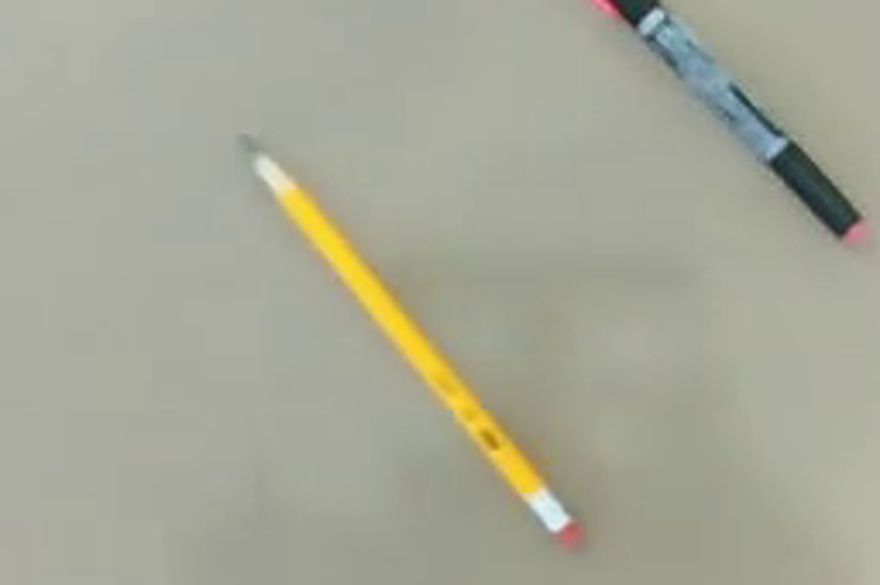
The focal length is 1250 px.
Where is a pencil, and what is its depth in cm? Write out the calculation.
Position in the image: (407, 345)
Opposite edges: (243, 138), (575, 542)
Size in the image = sqrt((575 - 243)^2 + (542 - 138)^2) = 523 px
Actual size: about 16.0 cm
Depth = focal length * actual size / size in the image = 1250 * 16.0 / 523 = 38.2 cm
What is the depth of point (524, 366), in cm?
36.4
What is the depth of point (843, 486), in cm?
33.8
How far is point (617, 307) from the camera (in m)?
0.357
